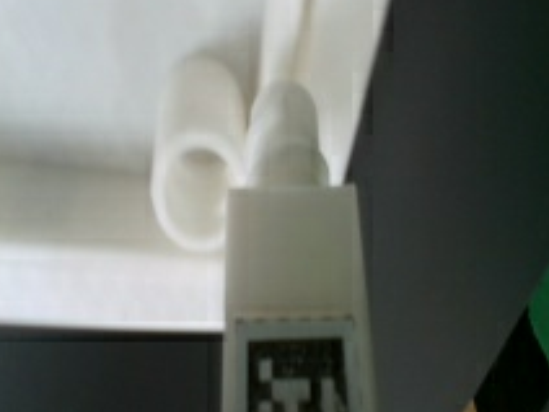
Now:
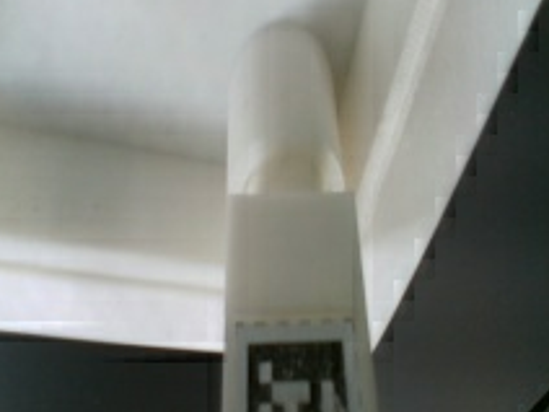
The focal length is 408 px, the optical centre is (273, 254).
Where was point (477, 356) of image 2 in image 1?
[411, 345]
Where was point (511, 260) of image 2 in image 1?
[424, 248]
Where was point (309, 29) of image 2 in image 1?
[220, 58]
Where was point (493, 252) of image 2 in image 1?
[406, 242]
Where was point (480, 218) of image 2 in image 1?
[390, 212]
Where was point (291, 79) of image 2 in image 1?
[203, 94]
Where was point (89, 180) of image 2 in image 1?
[45, 196]
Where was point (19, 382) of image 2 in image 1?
out of view
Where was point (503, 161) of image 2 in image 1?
[400, 158]
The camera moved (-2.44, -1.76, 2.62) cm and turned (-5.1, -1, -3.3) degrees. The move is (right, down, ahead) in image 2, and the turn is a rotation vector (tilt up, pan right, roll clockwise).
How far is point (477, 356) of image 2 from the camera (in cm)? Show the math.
Same point in image 1: (411, 345)
Lens distortion: small, but non-square pixels can throw off triangulation
Depth ≈ 22.4 cm
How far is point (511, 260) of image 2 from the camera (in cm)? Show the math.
Same point in image 1: (424, 248)
Lens distortion: small
Corrected for the turn = (424, 248) rotated by (5.1, 1, 3.3) degrees = (434, 220)
Disparity in x = 434 − 511 = -77 px
Pixels from centre = 434 − 273 = 161 px
Depth = (focal length × move right − pixels from centre × move ahead) / disparity = (408 × (-2.44) − 161 × 2.62) / (-77) = (-995.52 − 421.82) / (-77) = -1417.34 / (-77) = 18.4 cm
